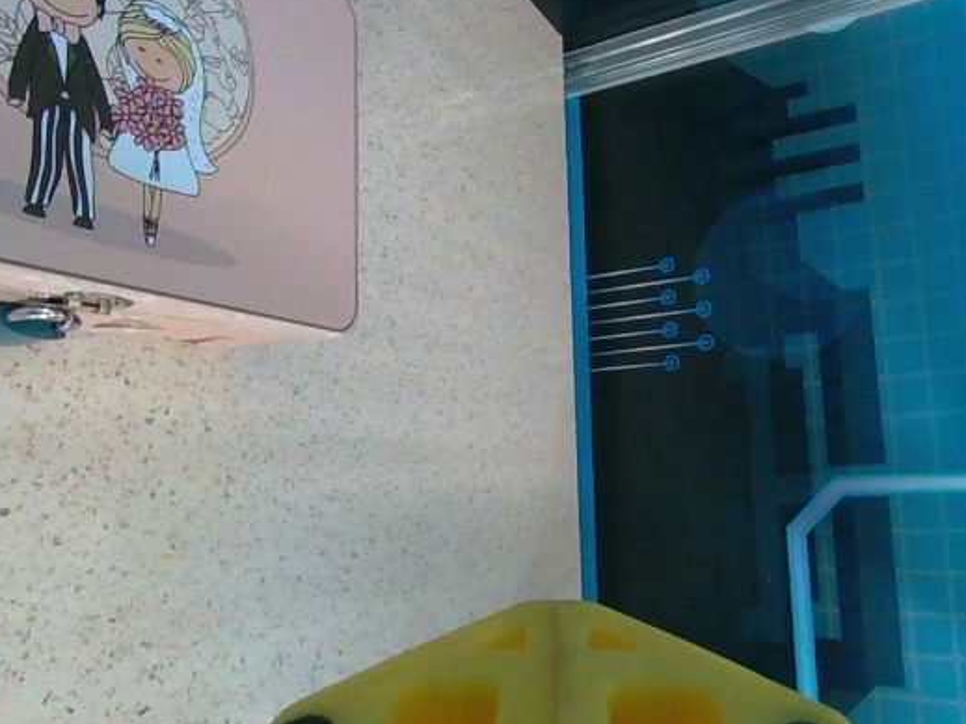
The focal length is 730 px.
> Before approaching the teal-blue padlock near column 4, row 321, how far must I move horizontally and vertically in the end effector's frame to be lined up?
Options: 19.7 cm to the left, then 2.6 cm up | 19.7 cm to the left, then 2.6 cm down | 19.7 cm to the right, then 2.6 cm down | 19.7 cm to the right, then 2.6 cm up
19.7 cm to the left, then 2.6 cm down
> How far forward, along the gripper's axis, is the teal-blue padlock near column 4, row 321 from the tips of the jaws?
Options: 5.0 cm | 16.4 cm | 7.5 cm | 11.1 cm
16.4 cm
